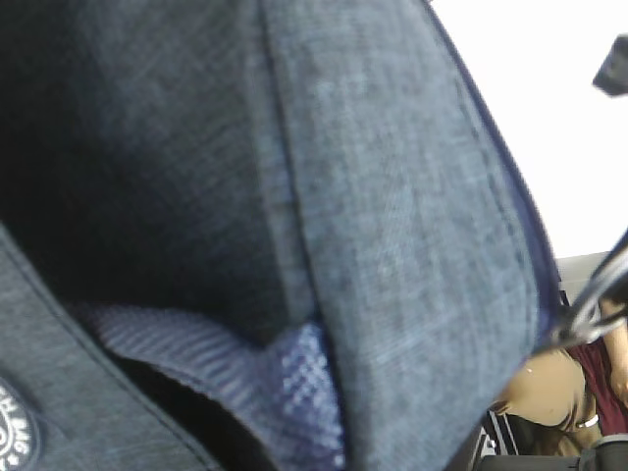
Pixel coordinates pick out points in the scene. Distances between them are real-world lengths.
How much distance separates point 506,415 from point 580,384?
0.212 m

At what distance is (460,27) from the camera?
623mm

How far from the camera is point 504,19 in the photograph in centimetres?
59.6

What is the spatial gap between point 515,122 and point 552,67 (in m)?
0.078

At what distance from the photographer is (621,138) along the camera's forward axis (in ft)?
1.953

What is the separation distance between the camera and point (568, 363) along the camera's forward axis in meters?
1.318

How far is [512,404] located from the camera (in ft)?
4.045

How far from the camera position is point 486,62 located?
625 millimetres

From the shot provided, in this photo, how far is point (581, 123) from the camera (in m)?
0.607

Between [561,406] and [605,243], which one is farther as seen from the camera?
[561,406]

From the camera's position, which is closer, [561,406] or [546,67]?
[546,67]

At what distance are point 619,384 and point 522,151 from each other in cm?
105.7

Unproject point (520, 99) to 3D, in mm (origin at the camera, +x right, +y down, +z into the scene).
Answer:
(266, -154, 626)

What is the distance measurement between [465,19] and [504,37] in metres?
0.054

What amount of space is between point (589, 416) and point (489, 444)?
105.8cm

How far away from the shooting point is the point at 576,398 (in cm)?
129.0

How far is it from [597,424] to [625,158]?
0.999m

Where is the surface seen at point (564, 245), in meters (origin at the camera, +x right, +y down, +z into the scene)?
(0.350, 0.037, 0.680)

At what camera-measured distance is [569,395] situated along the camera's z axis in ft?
4.199

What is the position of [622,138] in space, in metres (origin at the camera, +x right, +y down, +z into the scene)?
(0.377, -0.098, 0.595)
